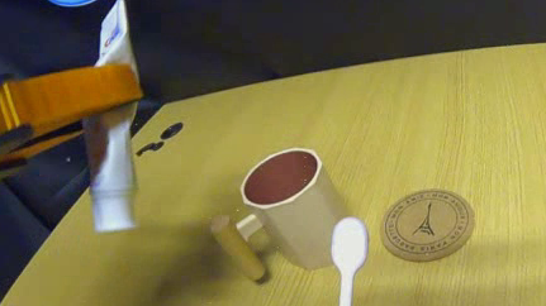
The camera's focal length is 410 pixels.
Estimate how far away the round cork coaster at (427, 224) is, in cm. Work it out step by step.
True size ≈ 8.6 cm
Opposite edges: (383, 226), (473, 226)
Size in pixels = 473 − 383 = 90 px
Depth = focal length × true size ÷ size in pixels = 410 × 8.6 ÷ 90 = 39.2 cm
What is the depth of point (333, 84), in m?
0.68
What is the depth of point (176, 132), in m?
0.77
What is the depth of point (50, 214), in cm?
98.7
